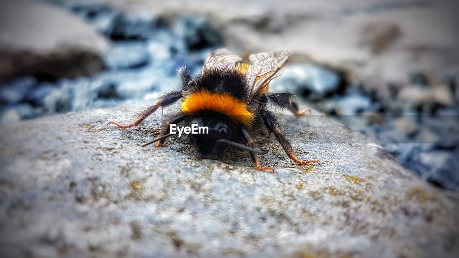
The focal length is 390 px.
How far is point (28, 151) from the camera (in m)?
0.03
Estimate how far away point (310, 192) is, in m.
0.04
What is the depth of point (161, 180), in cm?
3.5
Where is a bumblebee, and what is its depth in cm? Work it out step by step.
Location: (229, 104)
Endpoints: (110, 122), (293, 96)
Size in the image = √((293 − 110)² + (122 − 96)²) = 185 px
True size ≈ 2.0 cm
Depth = focal length × true size / size in the image = 390 × 2.0 / 185 = 4.2 cm
